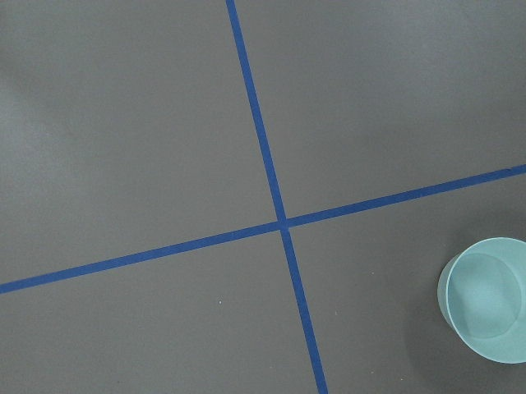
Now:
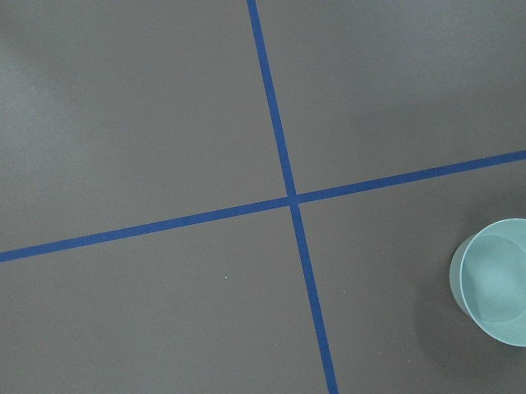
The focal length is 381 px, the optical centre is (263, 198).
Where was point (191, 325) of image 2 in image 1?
[187, 350]
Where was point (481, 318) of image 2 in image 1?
[469, 335]
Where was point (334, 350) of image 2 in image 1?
[327, 370]
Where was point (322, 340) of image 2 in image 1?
[315, 361]
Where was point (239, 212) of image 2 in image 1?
[231, 237]
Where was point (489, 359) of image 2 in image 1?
[479, 375]
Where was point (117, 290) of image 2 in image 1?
[115, 317]
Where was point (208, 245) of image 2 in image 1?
[201, 270]
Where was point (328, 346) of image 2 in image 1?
[321, 367]
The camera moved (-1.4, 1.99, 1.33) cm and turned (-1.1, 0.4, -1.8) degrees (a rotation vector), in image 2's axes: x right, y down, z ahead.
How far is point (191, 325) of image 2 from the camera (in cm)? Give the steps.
Same point in image 1: (187, 350)
Lens distortion: small
Without the rotation = (187, 350) rotated by (1.1, -0.4, 1.8) degrees = (180, 339)
Disparity in y = 339 - 325 = 14 px
Pixels from centre = 339 - 198 = 141 px
Depth = (focal length * move down - pixels from centre * move ahead) / disparity = (381 * 1.99 - 141 * 1.33) / 14 = (758.19 - 187.53) / 14 = 570.66 / 14 = 40.8 cm
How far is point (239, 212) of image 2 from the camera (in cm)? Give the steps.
Same point in image 1: (231, 237)
Lens distortion: small
Without the rotation = (231, 237) rotated by (1.1, -0.4, 1.8) degrees = (227, 229)
Disparity in y = 229 - 212 = 17 px
Pixels from centre = 229 - 198 = 31 px
Depth = (focal length * move down - pixels from centre * move ahead) / disparity = (381 * 1.99 - 31 * 1.33) / 17 = (758.19 - 41.23) / 17 = 716.96 / 17 = 42.2 cm
